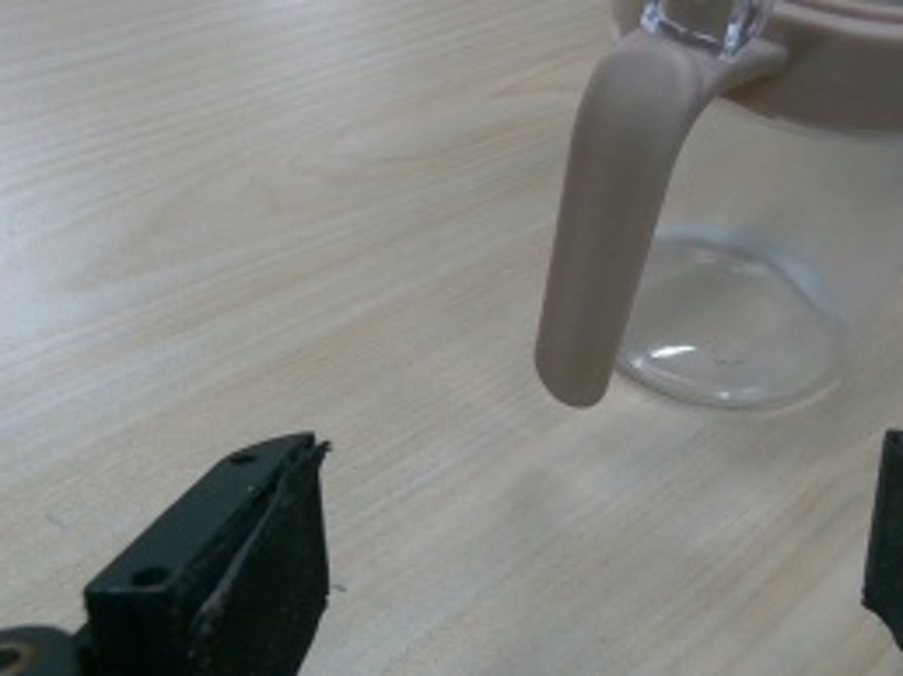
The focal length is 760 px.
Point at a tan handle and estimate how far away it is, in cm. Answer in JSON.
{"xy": [656, 82], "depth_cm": 11.2}
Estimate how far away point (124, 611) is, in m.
0.06
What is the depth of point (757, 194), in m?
0.14
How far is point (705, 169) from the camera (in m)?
0.14
